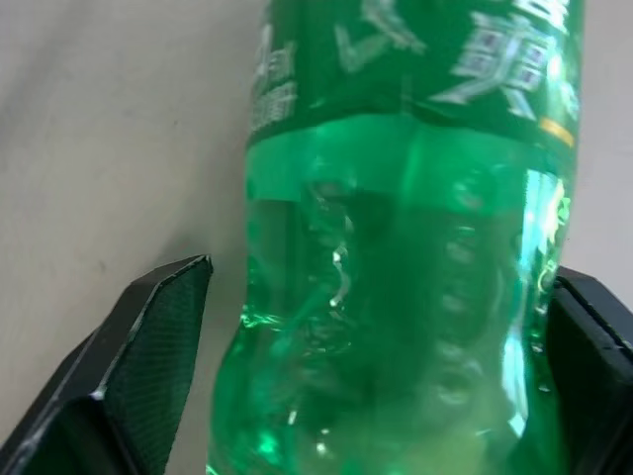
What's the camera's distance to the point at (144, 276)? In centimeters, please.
7.8
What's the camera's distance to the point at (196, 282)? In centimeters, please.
8.7
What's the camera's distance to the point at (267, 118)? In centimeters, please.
7.2
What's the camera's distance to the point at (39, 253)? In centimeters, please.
10.0
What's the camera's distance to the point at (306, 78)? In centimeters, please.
6.6
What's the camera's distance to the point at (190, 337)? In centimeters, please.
8.4
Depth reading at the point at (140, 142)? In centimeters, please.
10.4
